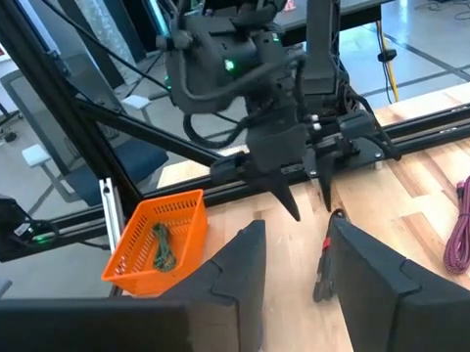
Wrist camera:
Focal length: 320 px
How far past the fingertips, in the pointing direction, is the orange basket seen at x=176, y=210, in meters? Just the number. 0.362
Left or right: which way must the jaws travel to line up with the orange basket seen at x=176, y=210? left
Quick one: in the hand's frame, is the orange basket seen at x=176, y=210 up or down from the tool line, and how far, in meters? 0.173 down
